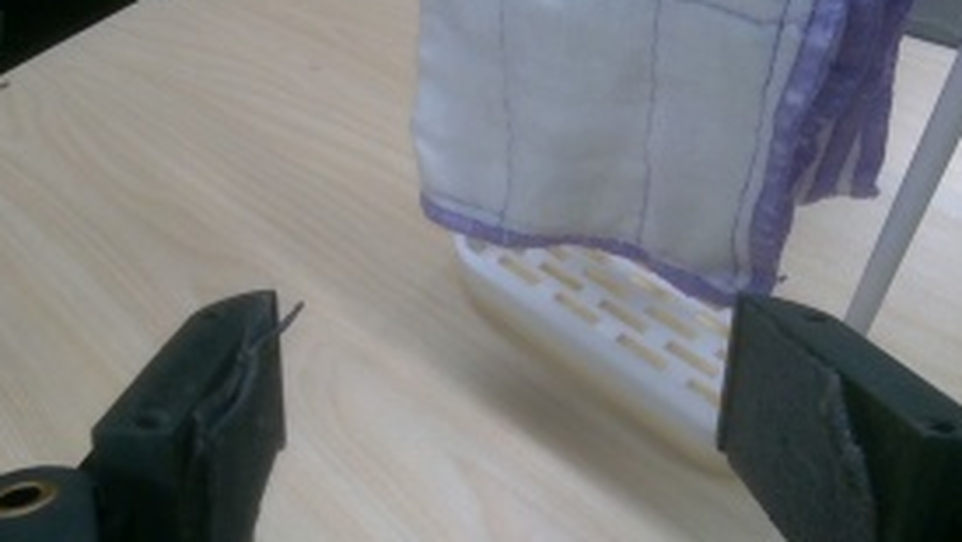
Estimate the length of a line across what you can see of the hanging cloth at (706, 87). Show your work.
Real size ≈ 12.8 cm
Edges: (418, 87), (890, 87)
Size in pixels = 890 - 418 = 472 px
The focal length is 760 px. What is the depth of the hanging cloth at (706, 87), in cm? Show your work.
Depth = focal length · real size / size in pixels = 760 · 12.8 / 472 = 20.6 cm
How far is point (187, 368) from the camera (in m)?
0.078
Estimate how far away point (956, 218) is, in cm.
31.9
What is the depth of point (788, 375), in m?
0.085
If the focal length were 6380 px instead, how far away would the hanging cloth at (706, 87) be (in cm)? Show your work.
Depth = focal length · real size / size in pixels = 6380 · 12.8 / 472 = 173.0 cm
